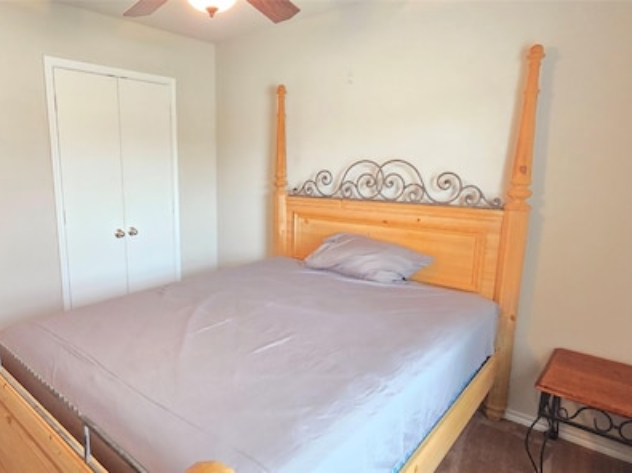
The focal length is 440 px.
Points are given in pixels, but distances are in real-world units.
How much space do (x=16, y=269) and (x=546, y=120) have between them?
10.2 ft

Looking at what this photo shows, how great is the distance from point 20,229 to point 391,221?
2342mm

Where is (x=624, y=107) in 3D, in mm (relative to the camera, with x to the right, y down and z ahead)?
(1356, -581, 2253)

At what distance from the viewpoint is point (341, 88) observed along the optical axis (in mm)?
3015

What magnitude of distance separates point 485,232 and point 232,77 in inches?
90.3

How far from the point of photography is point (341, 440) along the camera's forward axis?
1197mm

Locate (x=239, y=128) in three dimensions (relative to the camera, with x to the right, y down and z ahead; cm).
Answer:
(-66, -91, 360)

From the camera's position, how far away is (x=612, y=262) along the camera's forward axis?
236 cm

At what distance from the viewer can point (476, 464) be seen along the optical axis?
2290 mm

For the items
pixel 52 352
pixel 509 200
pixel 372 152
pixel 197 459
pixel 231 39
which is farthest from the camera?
pixel 231 39

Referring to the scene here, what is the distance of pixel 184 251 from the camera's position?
3677 mm

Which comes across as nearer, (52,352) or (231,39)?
(52,352)

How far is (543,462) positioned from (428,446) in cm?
102

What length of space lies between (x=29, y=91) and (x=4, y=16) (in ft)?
1.40

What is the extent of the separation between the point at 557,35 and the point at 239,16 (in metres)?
1.88

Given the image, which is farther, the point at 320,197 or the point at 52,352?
the point at 320,197

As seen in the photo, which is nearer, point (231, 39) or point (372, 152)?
point (372, 152)

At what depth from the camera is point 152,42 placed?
10.2ft

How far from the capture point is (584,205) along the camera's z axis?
7.81 ft

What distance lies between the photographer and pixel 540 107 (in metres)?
2.42

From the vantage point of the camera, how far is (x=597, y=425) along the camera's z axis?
2465 mm

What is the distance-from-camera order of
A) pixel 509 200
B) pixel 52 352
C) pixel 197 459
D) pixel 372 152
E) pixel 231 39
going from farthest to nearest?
pixel 231 39, pixel 372 152, pixel 509 200, pixel 52 352, pixel 197 459

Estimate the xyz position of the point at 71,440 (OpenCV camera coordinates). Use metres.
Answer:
(-0.63, 0.53, 1.03)
